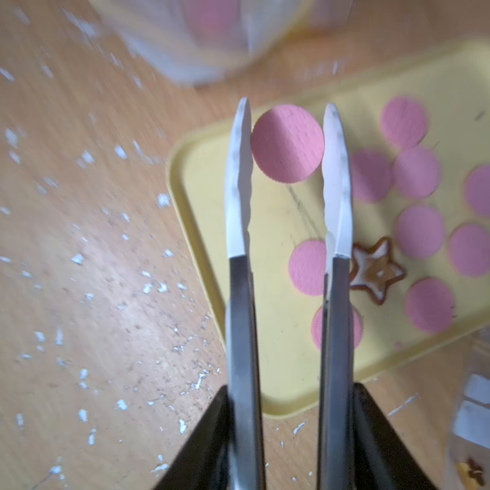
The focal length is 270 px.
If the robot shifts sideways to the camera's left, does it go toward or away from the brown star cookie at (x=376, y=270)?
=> Away from
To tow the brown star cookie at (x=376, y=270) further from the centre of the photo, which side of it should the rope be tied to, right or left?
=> Right
